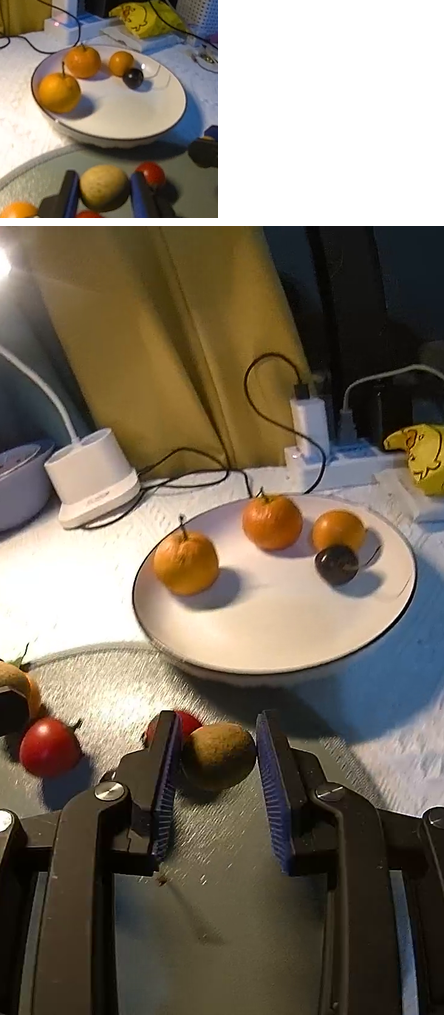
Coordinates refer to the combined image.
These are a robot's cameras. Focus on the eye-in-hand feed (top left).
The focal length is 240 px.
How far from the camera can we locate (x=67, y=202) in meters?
0.092

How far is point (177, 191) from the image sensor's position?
0.199m

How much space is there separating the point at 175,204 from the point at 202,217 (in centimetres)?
2.9

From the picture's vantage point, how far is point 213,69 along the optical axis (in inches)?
15.44

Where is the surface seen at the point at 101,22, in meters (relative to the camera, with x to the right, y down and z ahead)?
(-0.014, -0.161, 0.415)

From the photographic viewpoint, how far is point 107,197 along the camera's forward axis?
4.18 inches

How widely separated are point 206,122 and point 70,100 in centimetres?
17.2

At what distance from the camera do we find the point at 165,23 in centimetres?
37.3

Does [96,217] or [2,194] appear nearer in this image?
[96,217]

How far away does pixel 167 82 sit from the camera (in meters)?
0.303

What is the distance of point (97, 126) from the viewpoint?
0.243m

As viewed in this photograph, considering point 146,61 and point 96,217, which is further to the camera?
point 146,61

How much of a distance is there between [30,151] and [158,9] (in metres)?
0.357

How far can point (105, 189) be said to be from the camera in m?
0.107

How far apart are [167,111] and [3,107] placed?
18.8 centimetres

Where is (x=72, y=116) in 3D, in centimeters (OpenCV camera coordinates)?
(-3.9, 0.8, 24.7)
